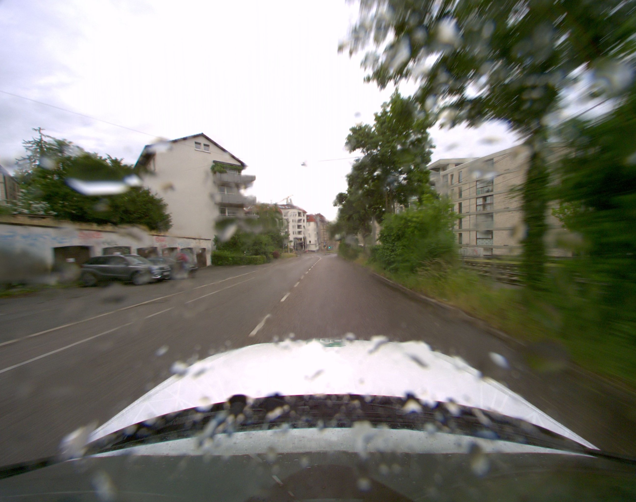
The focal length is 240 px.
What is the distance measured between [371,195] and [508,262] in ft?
40.2

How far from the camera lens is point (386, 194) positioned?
1426 centimetres

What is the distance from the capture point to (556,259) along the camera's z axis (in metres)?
4.15

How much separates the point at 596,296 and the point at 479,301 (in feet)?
5.86

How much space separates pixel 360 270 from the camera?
16.8m

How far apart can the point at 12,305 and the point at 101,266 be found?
4.48 m

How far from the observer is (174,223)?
28964 millimetres

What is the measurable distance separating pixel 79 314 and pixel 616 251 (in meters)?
11.3

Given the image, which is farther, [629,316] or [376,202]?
[376,202]

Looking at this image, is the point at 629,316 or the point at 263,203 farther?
the point at 263,203

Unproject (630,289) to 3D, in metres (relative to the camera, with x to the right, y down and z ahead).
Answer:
(3.51, 0.45, 2.71)

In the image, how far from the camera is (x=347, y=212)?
78.8 feet

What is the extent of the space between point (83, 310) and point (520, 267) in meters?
11.4

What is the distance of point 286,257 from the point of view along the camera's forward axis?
45998 mm

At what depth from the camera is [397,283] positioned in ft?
32.2

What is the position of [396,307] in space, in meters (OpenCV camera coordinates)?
(1.92, 1.49, 6.14)

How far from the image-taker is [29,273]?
1105cm

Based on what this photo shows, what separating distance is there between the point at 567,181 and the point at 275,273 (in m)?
16.3

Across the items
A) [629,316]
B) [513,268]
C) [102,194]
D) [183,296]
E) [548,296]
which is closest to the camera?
[629,316]

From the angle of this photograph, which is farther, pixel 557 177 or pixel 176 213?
pixel 176 213

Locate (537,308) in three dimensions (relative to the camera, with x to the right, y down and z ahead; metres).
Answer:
(3.99, 1.08, 4.41)

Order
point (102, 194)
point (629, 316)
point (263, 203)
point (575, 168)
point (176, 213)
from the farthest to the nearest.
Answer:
point (263, 203) > point (176, 213) > point (102, 194) > point (629, 316) > point (575, 168)

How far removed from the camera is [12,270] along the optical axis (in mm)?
10369
